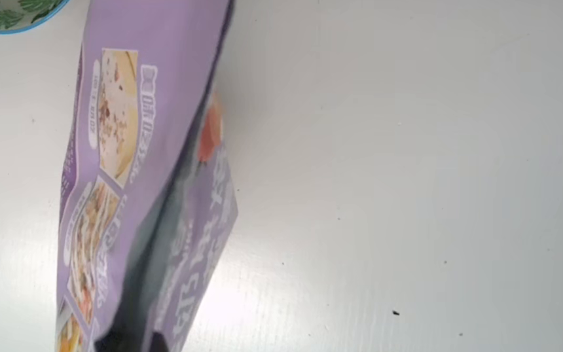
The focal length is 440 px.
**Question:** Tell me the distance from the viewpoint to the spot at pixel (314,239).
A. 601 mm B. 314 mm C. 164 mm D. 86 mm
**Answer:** B. 314 mm

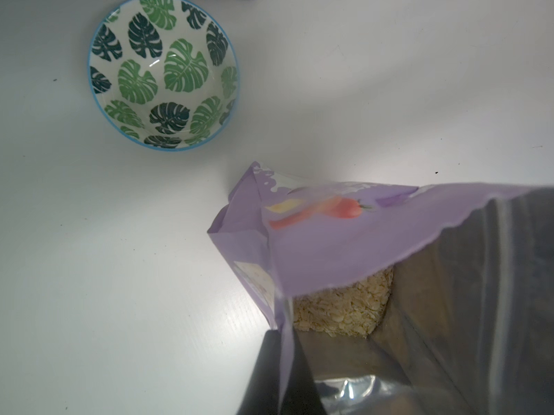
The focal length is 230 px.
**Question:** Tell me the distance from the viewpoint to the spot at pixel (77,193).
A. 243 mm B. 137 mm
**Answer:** A. 243 mm

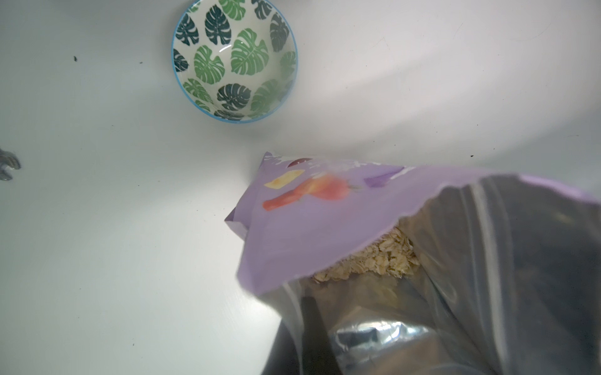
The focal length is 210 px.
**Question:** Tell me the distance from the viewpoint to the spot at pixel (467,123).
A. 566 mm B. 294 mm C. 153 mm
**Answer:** B. 294 mm

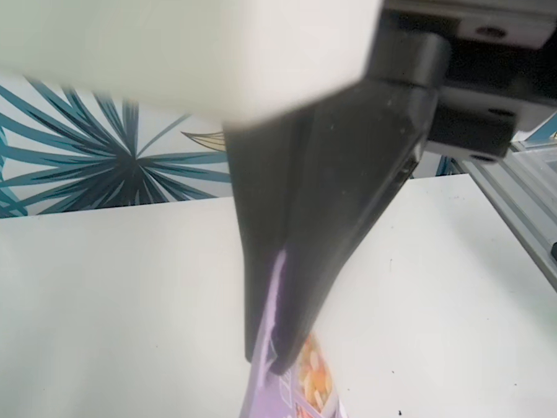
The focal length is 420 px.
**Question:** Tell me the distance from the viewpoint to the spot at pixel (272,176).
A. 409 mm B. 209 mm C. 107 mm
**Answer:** C. 107 mm

